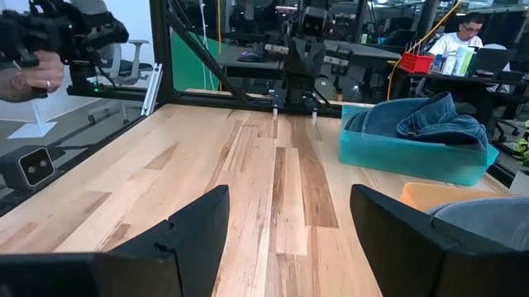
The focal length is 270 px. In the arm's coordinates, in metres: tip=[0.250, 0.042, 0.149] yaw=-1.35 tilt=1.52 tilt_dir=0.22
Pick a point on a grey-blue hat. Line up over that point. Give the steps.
Grey-blue hat: at (488, 216)
Spot straight below the gripper: below the image
Offset right in the image ≈ 0.236 m
Offset up in the image ≈ 0.147 m
Image right, in the arm's axes = (cos(yaw), sin(yaw)) = (cos(-1.35), sin(-1.35)) = (0.219, -0.976)
Image up, in the arm's axes = (-sin(yaw), cos(yaw)) = (0.976, 0.219)
Move = offset right × image right + offset up × image up = 0.236 × (0.219, -0.976) + 0.147 × (0.976, 0.219) = (0.195, -0.198) m
Target = tip + move = (0.250, 0.042) + (0.195, -0.198) = (0.445, -0.156) m
Distance to move = √(0.195² + (-0.198)²) = 0.278 m
Already lined up (within 0.02 m)? 0.278 ≥ 0.02, so no
